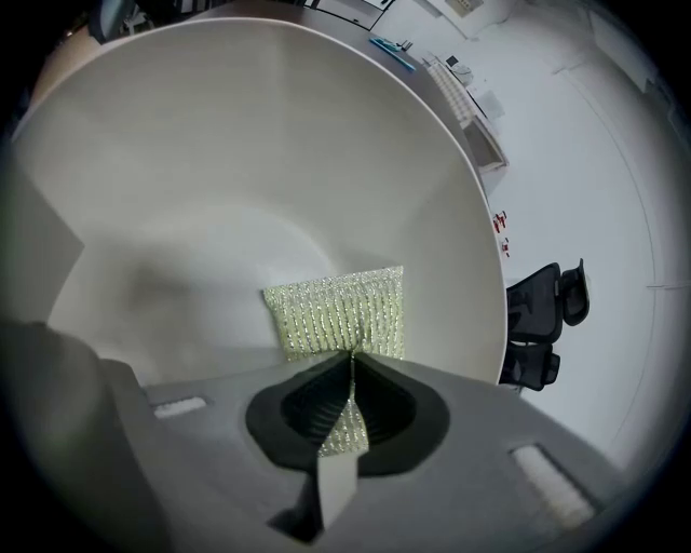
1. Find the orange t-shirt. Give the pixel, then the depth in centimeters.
I'd need a view that shows the orange t-shirt, and this one doesn't.
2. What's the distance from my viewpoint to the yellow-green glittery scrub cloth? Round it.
10cm
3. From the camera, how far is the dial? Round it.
I don't see any dial in this image.
